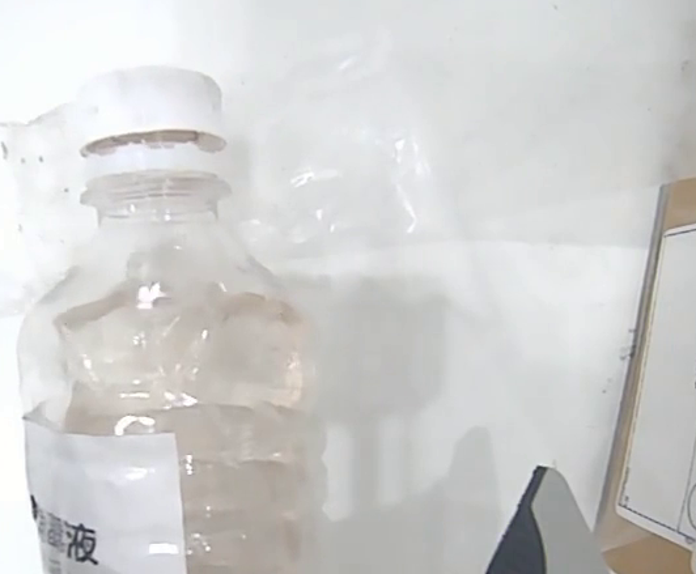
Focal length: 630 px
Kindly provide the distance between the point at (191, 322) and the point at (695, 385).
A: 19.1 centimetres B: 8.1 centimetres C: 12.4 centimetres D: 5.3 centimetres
C: 12.4 centimetres
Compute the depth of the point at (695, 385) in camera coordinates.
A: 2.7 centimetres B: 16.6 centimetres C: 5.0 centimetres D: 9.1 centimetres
B: 16.6 centimetres
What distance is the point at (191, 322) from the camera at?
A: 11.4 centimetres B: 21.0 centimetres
A: 11.4 centimetres
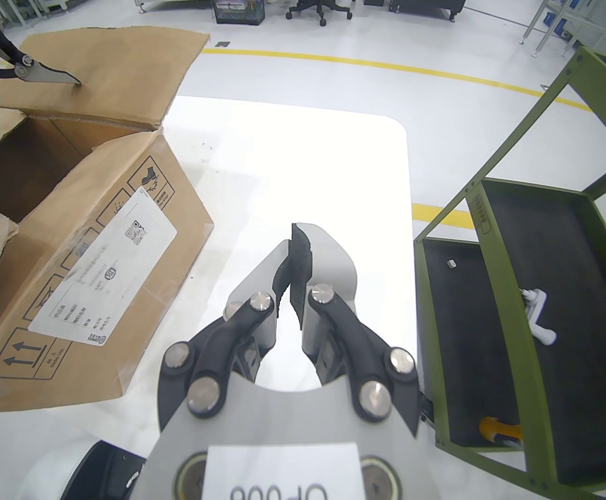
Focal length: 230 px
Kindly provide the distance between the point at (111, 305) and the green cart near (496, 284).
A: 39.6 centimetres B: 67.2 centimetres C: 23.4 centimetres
B: 67.2 centimetres
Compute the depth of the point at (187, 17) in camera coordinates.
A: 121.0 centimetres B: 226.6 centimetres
B: 226.6 centimetres
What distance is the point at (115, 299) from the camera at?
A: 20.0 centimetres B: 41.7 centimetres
A: 20.0 centimetres
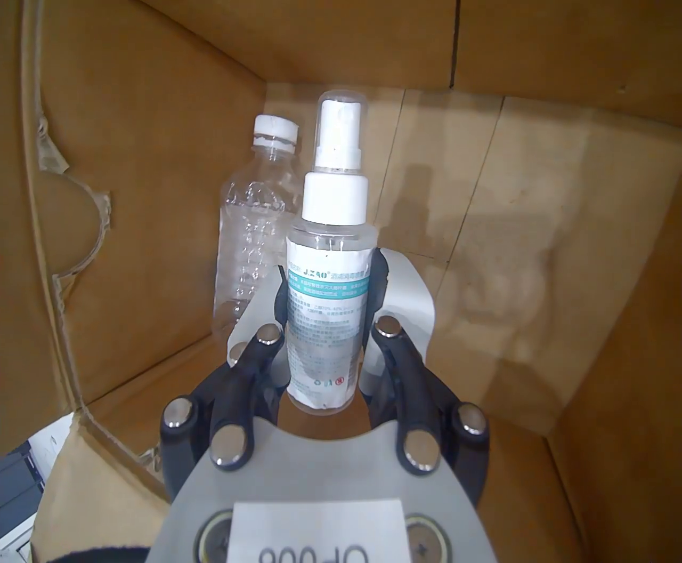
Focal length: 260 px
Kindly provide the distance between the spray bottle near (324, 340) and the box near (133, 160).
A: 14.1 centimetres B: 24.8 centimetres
A: 14.1 centimetres
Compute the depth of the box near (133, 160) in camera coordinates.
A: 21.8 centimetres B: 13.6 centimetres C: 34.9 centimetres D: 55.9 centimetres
B: 13.6 centimetres
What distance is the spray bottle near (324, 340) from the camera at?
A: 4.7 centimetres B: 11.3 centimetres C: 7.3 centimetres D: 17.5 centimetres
B: 11.3 centimetres
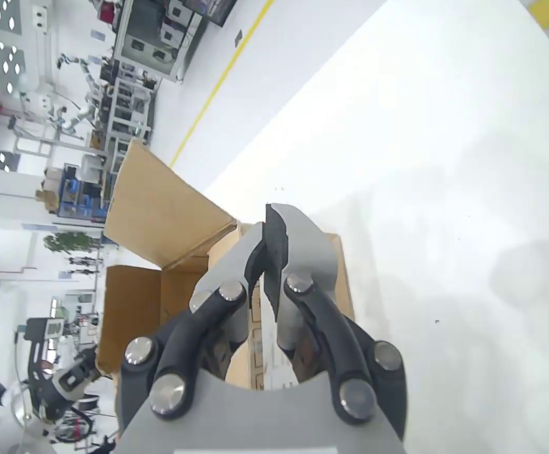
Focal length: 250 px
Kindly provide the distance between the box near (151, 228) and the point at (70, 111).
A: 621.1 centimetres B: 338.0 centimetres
A: 621.1 centimetres
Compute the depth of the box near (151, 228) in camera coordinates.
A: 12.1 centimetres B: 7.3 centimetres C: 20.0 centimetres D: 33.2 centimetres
D: 33.2 centimetres
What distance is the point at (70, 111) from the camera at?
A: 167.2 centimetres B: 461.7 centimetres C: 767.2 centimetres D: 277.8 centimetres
B: 461.7 centimetres
